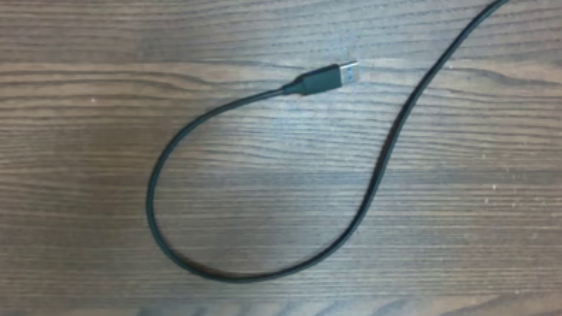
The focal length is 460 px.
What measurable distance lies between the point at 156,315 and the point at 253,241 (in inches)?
3.29

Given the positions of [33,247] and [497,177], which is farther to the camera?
[497,177]

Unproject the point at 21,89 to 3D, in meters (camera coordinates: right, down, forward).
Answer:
(-0.162, -0.042, 0.289)

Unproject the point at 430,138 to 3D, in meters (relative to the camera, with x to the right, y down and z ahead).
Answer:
(0.100, -0.013, 0.312)

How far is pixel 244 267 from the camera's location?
309 millimetres

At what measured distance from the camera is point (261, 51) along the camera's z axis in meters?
0.30

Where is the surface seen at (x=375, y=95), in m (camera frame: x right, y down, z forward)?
(0.062, -0.040, 0.307)

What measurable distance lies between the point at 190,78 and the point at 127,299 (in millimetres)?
153

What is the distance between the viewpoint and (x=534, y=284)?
32.7 centimetres

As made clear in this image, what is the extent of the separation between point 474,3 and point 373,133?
0.347 feet

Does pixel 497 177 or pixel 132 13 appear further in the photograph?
pixel 497 177

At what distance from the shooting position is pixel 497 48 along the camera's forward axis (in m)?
0.31

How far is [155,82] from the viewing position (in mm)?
295

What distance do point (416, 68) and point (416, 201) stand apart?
3.49 inches

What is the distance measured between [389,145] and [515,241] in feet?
0.38

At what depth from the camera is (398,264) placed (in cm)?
31.7

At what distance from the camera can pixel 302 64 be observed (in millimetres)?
302

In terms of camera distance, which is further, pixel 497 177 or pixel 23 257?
pixel 497 177

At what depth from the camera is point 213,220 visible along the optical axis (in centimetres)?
30.4

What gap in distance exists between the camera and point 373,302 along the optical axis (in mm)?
318

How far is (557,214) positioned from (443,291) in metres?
0.10
